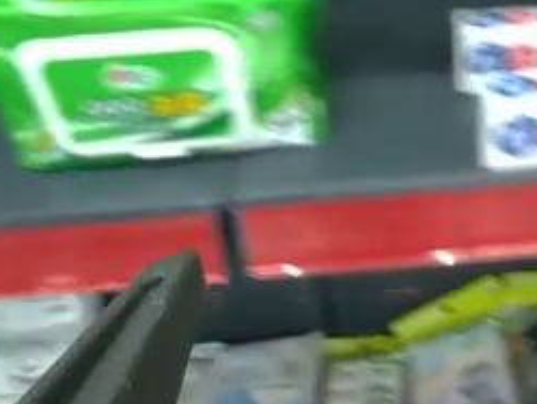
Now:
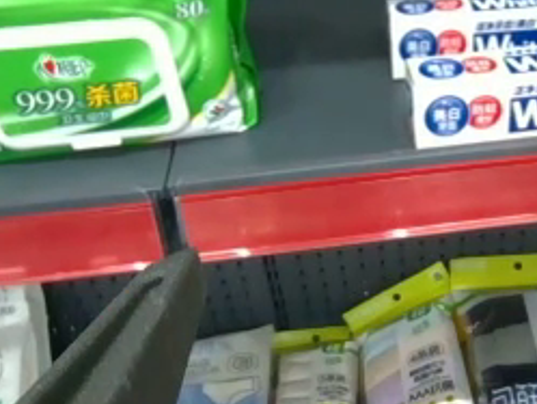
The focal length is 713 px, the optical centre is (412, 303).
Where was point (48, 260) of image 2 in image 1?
[108, 269]
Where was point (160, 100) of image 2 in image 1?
[225, 111]
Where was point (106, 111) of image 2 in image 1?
[171, 121]
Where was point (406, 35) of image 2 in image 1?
[474, 49]
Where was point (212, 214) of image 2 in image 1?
[273, 229]
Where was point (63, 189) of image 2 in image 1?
[126, 198]
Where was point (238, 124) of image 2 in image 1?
[302, 137]
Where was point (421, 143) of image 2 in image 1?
[491, 163]
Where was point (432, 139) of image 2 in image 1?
[502, 159]
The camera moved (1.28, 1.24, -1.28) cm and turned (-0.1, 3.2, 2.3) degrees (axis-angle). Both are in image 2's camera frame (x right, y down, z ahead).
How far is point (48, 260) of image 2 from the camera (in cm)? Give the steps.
In image 1: (108, 269)
Lens distortion: small
Without the rotation = (108, 269) rotated by (0.1, -3.2, -2.3) degrees = (59, 280)
Shift in y = 280 − 260 = 20 px
Pixels from centre = 280 − 303 = -23 px
Depth = (focal length × move down − pixels from centre × move ahead) / shift = (713 × 1.24 − (-23) × (-1.28)) / 20 = (884.12 − 29.44) / 20 = 854.68 / 20 = 42.7 cm
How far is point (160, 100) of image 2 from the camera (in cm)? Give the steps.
In image 1: (225, 111)
Lens distortion: small
Without the rotation = (225, 111) rotated by (0.1, -3.2, -2.3) degrees = (174, 115)
Shift in y = 115 − 100 = 15 px
Pixels from centre = 115 − 303 = -188 px
Depth = (focal length × move down − pixels from centre × move ahead) / shift = (713 × 1.24 − (-188) × (-1.28)) / 15 = (884.12 − 240.64) / 15 = 643.48 / 15 = 42.9 cm
